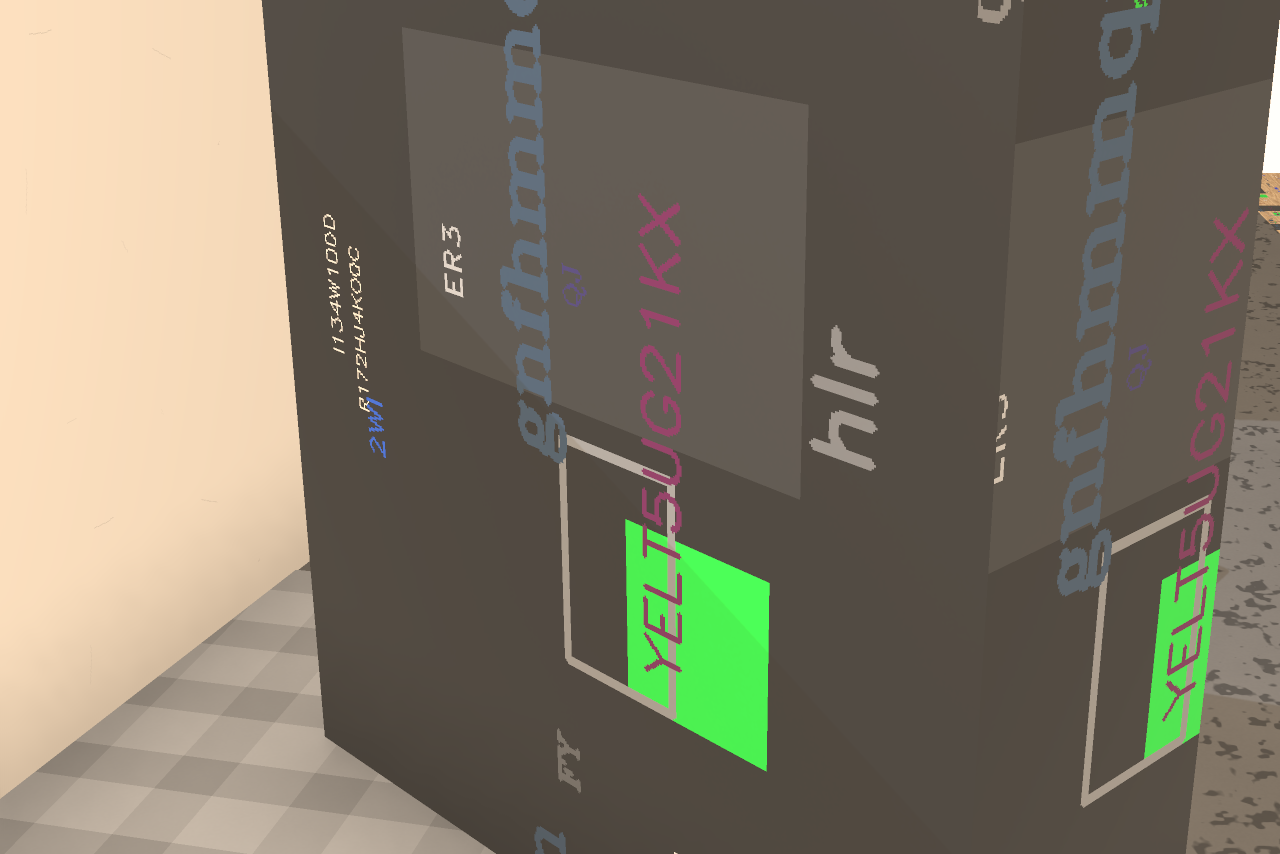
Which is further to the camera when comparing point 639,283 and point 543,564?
point 543,564

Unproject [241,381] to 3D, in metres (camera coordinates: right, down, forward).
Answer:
(-0.098, -0.011, 0.453)

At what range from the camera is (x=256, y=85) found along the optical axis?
44.3cm

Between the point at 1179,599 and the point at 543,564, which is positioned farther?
the point at 543,564

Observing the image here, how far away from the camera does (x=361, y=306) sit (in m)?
0.350

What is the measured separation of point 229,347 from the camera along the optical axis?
17.57 inches

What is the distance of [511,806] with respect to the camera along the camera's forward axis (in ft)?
1.167

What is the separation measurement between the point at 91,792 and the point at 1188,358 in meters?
0.246

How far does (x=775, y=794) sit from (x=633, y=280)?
0.279ft

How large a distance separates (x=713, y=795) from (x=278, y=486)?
204mm

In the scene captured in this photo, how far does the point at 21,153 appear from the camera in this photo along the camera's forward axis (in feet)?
1.209

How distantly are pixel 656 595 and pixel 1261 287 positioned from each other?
18.95 inches

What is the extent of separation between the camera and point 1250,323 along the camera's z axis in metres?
0.673

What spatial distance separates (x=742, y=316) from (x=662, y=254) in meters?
0.018

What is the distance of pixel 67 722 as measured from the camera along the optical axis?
1.329 ft

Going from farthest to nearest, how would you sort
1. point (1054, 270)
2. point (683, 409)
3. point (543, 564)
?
1. point (543, 564)
2. point (683, 409)
3. point (1054, 270)

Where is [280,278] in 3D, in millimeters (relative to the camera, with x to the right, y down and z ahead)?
(-91, -37, 464)

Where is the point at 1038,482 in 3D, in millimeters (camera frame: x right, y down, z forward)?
(54, 8, 251)

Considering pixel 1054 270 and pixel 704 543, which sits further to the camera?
pixel 704 543

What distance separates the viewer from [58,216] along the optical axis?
38.1 centimetres

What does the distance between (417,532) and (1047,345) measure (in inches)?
5.97

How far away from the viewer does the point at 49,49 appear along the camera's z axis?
372mm

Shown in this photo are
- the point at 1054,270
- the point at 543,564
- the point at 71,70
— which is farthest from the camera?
the point at 71,70
